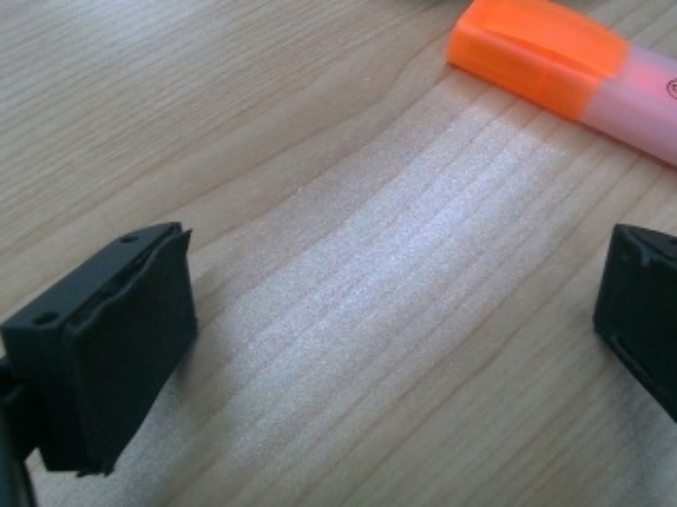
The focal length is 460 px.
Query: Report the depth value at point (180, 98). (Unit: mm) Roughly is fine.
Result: 126 mm.
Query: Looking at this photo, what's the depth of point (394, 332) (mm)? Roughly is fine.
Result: 97 mm.
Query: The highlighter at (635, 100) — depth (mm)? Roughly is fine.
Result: 105 mm.
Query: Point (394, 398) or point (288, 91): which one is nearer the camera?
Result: Point (394, 398).
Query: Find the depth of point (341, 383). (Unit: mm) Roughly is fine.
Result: 94 mm.
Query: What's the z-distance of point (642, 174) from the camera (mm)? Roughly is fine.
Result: 110 mm.
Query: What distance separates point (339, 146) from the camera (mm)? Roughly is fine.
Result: 117 mm.
